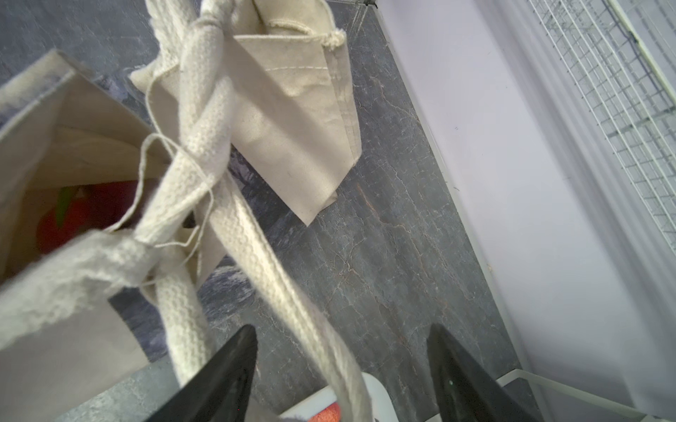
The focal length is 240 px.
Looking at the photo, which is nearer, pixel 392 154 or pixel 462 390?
pixel 462 390

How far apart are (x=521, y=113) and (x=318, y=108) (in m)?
0.37

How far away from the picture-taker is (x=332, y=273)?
1.151 feet

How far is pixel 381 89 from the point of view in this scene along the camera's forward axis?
1.633ft

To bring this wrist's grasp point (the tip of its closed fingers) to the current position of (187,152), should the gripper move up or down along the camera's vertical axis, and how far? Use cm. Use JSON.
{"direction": "up", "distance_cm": 6.7}

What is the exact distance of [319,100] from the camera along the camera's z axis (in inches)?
6.47

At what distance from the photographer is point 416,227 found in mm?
424

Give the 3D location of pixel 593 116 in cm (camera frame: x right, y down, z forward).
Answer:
(32.8, -10.5, 30.8)

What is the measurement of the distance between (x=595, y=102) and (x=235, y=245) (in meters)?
0.45

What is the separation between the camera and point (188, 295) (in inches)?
3.53

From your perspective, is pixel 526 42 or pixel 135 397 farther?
pixel 526 42

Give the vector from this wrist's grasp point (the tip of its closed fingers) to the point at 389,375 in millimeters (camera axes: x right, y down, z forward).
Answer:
(69, 178, 241)

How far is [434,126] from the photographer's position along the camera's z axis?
513mm

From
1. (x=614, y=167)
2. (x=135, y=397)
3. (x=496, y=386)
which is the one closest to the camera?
(x=496, y=386)

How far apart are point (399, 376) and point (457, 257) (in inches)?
8.39

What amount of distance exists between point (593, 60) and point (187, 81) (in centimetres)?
44.2

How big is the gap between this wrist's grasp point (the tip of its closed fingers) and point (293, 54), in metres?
0.14

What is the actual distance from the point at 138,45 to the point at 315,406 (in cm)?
50.6

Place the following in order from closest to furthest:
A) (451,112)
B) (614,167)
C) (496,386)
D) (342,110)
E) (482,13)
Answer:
(496,386) < (342,110) < (614,167) < (482,13) < (451,112)

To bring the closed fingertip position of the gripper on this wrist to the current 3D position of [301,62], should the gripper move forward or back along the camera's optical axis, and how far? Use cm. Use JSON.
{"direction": "forward", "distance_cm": 4.1}

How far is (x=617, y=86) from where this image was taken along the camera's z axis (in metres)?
0.28

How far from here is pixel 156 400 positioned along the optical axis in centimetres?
25.1

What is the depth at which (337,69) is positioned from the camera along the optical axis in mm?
137

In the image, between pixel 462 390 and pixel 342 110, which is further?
pixel 342 110

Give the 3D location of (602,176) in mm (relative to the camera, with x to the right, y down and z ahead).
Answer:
(344, -33, 312)

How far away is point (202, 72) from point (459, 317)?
1.499ft

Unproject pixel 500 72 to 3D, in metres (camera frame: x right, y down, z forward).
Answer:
(0.261, -0.202, 0.389)
